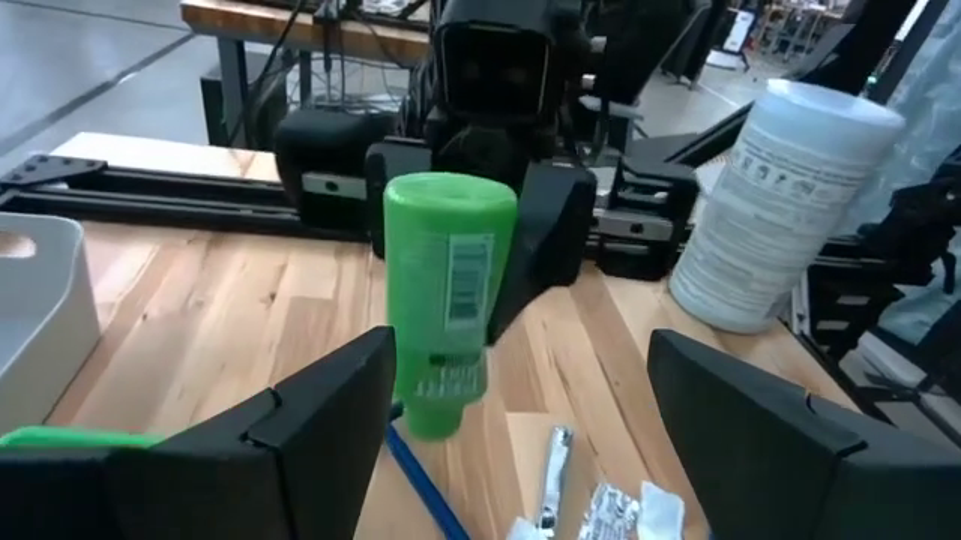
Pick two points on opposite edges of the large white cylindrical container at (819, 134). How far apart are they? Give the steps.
Actual size ≈ 10.4 cm
Edge pixels: (725, 169), (828, 236)
Size in pixels = √((828 − 725)² + (236 − 169)²) = 123 px
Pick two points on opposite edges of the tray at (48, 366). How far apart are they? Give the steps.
Actual size ≈ 12.1 cm
Edge pixels: (49, 216), (49, 413)
Size in pixels = 413 − 216 = 197 px
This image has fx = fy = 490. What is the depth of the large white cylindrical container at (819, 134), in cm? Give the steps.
Depth = focal length × actual size / size in pixels = 490 × 10.4 / 123 = 41.4 cm
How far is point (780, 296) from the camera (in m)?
0.459
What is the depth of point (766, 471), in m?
0.071
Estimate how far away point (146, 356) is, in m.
0.330
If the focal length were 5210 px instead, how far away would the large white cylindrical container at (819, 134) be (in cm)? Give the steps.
Depth = focal length × actual size / size in pixels = 5210 × 10.4 / 123 = 440.5 cm
